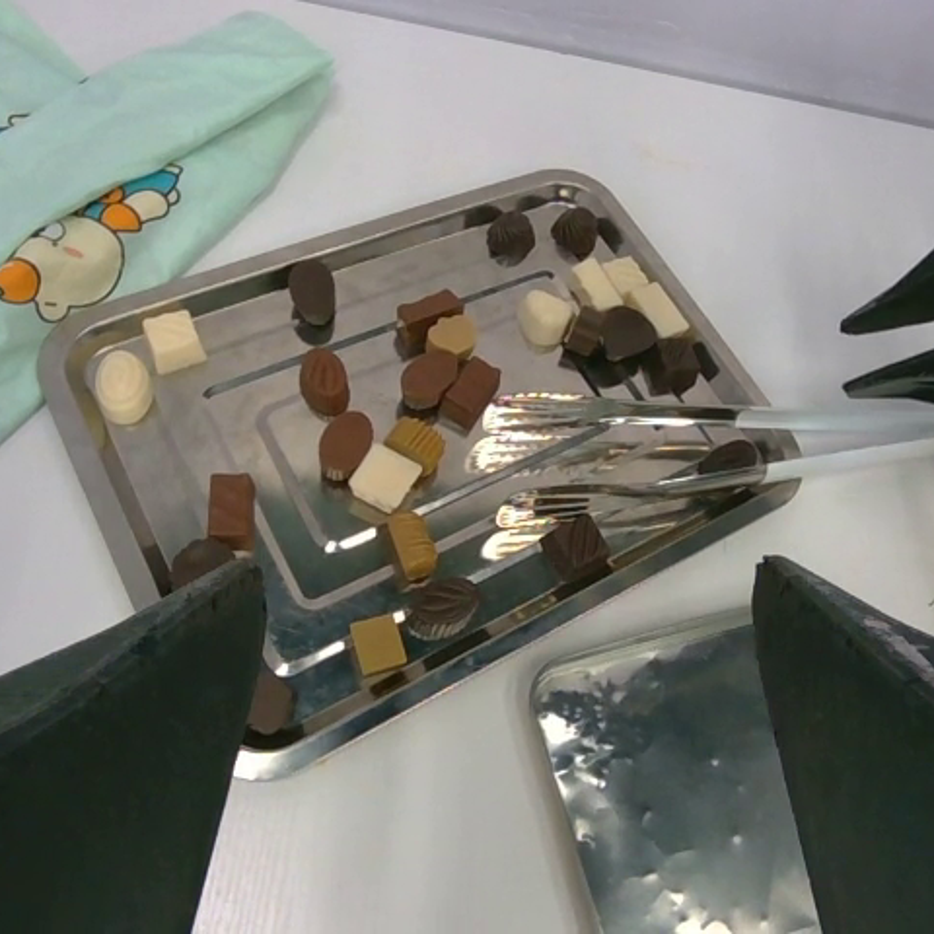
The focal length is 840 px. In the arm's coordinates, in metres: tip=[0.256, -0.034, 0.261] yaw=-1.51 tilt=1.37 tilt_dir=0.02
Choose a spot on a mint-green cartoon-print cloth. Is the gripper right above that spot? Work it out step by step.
Mint-green cartoon-print cloth: pixel (32, 185)
Spot straight below the gripper: (414, 777)
Gap right in the image ≈ -0.210 m
Gap up in the image ≈ 0.273 m
Image right, in the arm's axes = (cos(yaw), sin(yaw)) = (cos(-1.51), sin(-1.51)) = (0.061, -0.998)
Image up, in the arm's axes = (-sin(yaw), cos(yaw)) = (0.998, 0.061)
Move = gap right · image right + gap up · image up = -0.210 · (0.061, -0.998) + 0.273 · (0.998, 0.061) = (0.260, 0.226) m
New position = tip + move = (0.256, -0.034) + (0.260, 0.226) = (0.516, 0.192) m
Length of the move = √(0.260² + 0.226²) = 0.344 m
Lined up (within 0.02 m)? 0.344 ≥ 0.02, so no
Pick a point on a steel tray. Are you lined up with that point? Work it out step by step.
Steel tray: pixel (226, 423)
Spot straight below the gripper: (414, 777)
Gap right in the image ≈ -0.104 m
Gap up in the image ≈ 0.168 m
Image right, in the arm's axes = (cos(yaw), sin(yaw)) = (cos(-1.51), sin(-1.51)) = (0.061, -0.998)
Image up, in the arm's axes = (-sin(yaw), cos(yaw)) = (0.998, 0.061)
Move = gap right · image right + gap up · image up = -0.104 · (0.061, -0.998) + 0.168 · (0.998, 0.061) = (0.161, 0.114) m
New position = tip + move = (0.256, -0.034) + (0.161, 0.114) = (0.417, 0.080) m
Length of the move = √(0.161² + 0.114²) = 0.197 m
Lined up (within 0.02 m)? 0.197 ≥ 0.02, so no
